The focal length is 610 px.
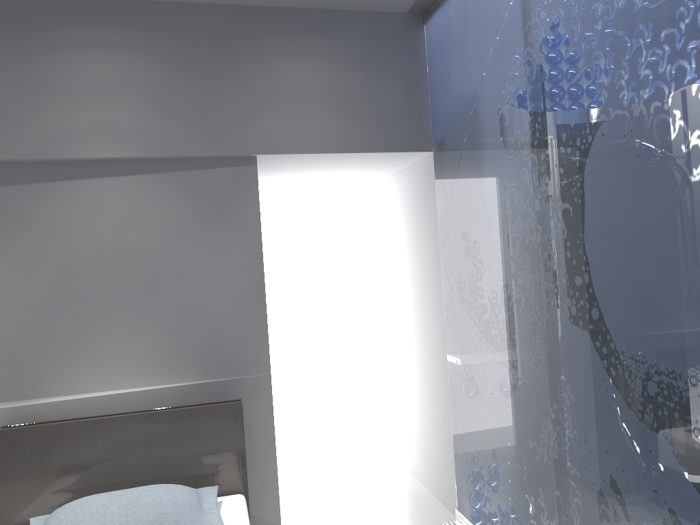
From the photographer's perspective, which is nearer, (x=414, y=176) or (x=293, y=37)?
(x=293, y=37)

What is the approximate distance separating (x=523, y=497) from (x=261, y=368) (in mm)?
1353

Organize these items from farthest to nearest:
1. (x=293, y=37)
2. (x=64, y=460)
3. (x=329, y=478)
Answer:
(x=329, y=478), (x=293, y=37), (x=64, y=460)

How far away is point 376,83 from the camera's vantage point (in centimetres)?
320

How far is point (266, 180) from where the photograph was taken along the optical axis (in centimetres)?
390

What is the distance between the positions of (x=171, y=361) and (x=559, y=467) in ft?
5.92

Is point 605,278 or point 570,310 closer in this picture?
point 605,278

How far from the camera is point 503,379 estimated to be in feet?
8.63

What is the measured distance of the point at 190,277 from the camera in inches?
117

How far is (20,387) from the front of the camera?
9.14 ft

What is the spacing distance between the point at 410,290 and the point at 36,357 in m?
2.12

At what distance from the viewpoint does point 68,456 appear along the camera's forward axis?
2.62 meters

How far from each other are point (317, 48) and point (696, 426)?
242 centimetres

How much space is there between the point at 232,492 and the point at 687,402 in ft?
6.46

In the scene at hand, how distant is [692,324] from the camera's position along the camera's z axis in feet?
5.08

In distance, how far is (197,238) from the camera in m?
2.98

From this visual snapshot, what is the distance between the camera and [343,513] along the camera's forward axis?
3475 mm

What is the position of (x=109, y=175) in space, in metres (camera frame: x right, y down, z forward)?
(-1.15, -0.42, 2.89)

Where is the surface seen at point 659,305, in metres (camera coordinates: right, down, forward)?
(0.85, 0.12, 1.66)

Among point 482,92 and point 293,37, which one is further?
point 293,37

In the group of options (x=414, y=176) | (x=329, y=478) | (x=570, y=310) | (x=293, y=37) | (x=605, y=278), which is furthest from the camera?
(x=329, y=478)

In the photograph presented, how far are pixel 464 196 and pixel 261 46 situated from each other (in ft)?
4.15

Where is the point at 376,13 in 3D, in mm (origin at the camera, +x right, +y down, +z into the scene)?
(139, -1318, 3206)
